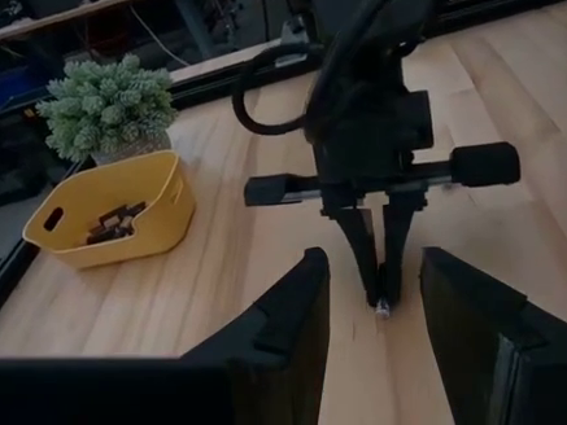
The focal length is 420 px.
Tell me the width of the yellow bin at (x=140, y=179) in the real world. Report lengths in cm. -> 16.2 centimetres
